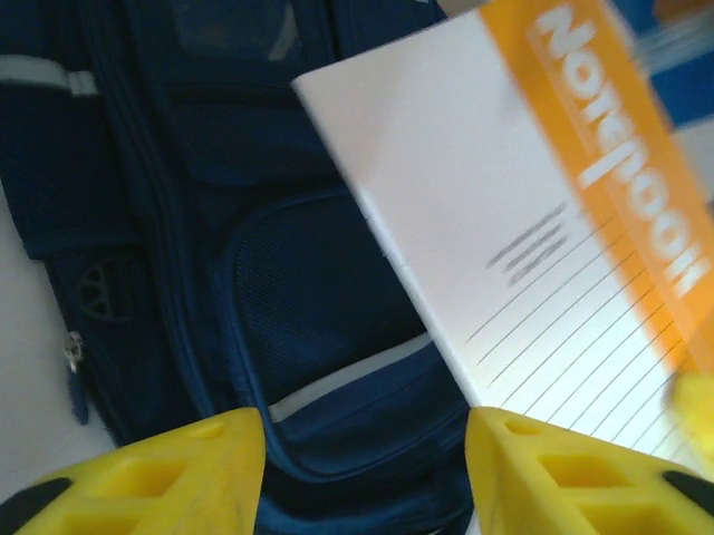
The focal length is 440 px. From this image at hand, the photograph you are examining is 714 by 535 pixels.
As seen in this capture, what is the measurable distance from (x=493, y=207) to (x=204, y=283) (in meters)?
0.137

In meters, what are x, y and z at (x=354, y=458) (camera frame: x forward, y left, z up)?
(0.242, 0.002, -0.106)

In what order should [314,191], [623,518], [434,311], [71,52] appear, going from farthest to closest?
[314,191] → [71,52] → [434,311] → [623,518]

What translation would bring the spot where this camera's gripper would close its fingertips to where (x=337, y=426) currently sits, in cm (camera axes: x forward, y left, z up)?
(14.4, 1.2, -5.2)

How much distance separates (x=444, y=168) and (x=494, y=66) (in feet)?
0.150

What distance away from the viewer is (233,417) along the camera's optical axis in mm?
84

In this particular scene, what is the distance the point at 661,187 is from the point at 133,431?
25.0 centimetres

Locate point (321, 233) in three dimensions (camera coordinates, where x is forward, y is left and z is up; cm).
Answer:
(24.3, 2.0, 1.8)

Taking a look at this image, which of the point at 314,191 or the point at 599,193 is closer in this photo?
the point at 599,193

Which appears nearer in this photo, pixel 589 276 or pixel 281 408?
pixel 589 276

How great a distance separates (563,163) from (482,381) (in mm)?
85

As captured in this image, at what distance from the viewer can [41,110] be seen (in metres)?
0.187

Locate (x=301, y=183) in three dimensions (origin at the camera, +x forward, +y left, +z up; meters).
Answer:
(0.243, 0.031, 0.046)

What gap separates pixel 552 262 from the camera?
0.500 feet

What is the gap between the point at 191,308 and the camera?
0.207m

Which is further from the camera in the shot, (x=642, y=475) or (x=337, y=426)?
(x=337, y=426)

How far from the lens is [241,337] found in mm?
203

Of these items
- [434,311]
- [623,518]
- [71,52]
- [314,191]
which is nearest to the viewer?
[623,518]

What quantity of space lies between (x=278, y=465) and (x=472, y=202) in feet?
0.521

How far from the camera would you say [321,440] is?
0.230 meters

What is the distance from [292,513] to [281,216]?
5.94 inches

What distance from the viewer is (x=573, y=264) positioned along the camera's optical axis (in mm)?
156

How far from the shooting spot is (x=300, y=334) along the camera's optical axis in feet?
0.737

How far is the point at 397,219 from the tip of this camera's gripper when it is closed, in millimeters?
63

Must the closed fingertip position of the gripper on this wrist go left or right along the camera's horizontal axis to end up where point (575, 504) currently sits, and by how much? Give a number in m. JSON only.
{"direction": "right", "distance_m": 0.027}

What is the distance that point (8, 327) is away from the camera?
196 millimetres

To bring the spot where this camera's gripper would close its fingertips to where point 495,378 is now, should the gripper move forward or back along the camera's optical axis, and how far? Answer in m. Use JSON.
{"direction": "forward", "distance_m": 0.046}
